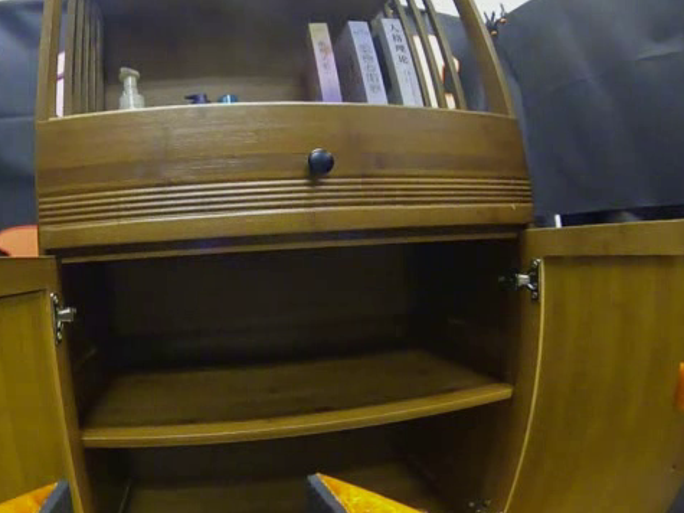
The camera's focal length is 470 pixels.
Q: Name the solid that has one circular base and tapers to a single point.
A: A cone
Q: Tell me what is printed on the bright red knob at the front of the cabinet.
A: The knob is black rather than bright red, and no printing is visible on it.
Q: please estimate depth for the point at (130, 91)
Answer in mm. Roughly is fine.
A: 677
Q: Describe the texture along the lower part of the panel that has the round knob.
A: Horizontal parallel grooves
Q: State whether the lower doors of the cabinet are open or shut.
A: Both lower doors are open.
Q: Determine whether the point at (344, 52) is positioned at a distance of less than 1000 millimeters from the camera. Yes or no?
A: Yes
Q: From the camera's point of view, is the inner shelf at (285, 395) or the point at (575, 329) farther away?
A: inner shelf at (285, 395)
Q: Distance of the shoe cabinet at (282, 170) from the lens in mm? Roughly is fine.
A: 432
